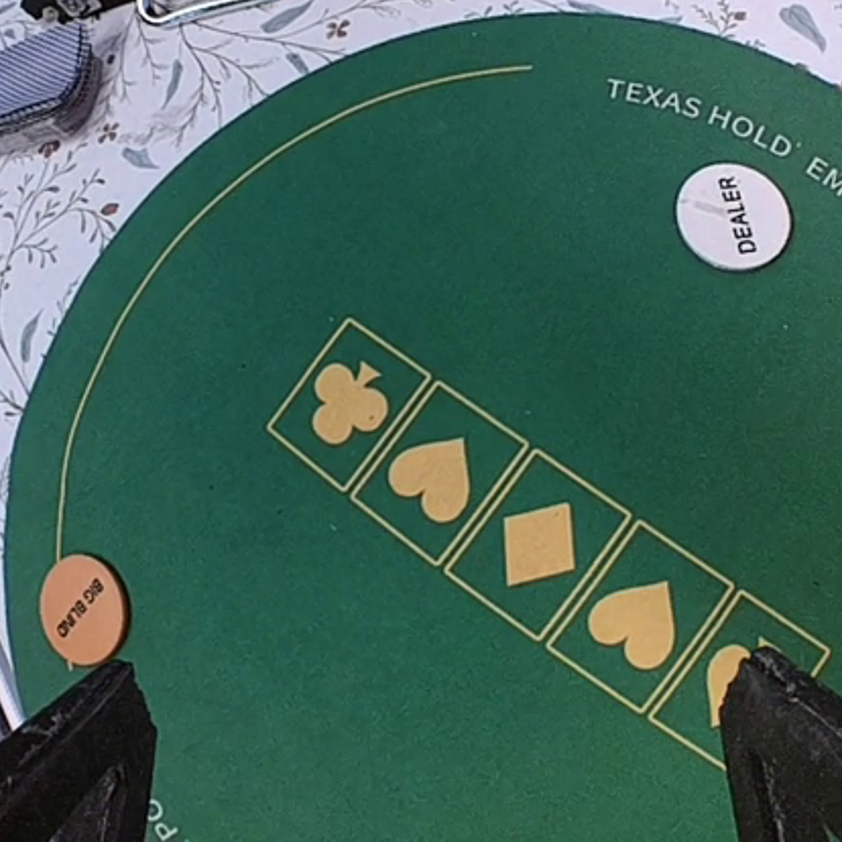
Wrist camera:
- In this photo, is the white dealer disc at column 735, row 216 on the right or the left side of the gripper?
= right
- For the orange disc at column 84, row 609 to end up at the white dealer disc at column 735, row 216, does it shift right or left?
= right
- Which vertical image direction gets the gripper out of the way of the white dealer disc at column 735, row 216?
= down
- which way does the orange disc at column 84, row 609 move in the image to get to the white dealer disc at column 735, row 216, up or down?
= up
